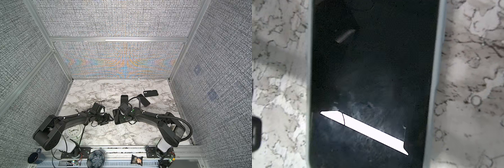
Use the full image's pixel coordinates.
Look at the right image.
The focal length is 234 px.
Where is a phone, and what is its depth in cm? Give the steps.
Location: (377, 36)
Opposite edges: (308, 46), (441, 53)
Size in pixels = sqrt((441 - 308)^2 + (53 - 46)^2) = 133 px
Physical size: about 7.6 cm
Distance from the camera = focal length * physical size / size in pixels = 234 * 7.6 / 133 = 13.4 cm
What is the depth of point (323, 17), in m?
0.132
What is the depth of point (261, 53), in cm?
15.6
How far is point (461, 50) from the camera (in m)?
0.122
